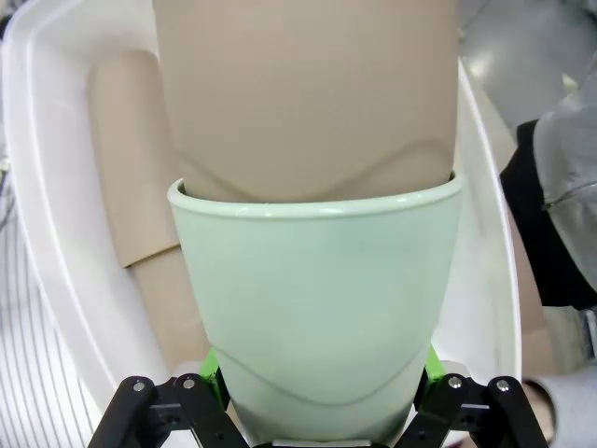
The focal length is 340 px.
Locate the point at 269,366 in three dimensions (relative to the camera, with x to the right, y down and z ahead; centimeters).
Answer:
(-0.7, 3.1, 7.4)

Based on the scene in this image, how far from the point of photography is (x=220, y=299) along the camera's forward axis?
0.231 ft

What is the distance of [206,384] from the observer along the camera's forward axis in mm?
96

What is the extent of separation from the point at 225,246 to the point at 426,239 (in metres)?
0.039

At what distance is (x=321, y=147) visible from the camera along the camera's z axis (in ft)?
0.181

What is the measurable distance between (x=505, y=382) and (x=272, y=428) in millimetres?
73

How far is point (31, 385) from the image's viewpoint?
1.054 feet

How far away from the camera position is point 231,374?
0.085m

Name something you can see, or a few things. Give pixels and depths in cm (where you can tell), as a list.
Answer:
- green cup [317, 298]: 6.3 cm
- basket wall [51, 233]

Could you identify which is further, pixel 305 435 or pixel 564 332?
pixel 564 332

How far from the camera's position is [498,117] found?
61.23 inches

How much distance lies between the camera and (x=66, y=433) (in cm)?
30.8

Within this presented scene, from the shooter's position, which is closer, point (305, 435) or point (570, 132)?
point (305, 435)

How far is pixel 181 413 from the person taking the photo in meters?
0.087

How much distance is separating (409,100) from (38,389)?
51.5 centimetres

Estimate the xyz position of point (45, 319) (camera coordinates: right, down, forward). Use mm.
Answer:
(-341, 115, 350)

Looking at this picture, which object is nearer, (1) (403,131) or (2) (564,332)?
(1) (403,131)

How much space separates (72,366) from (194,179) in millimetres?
423
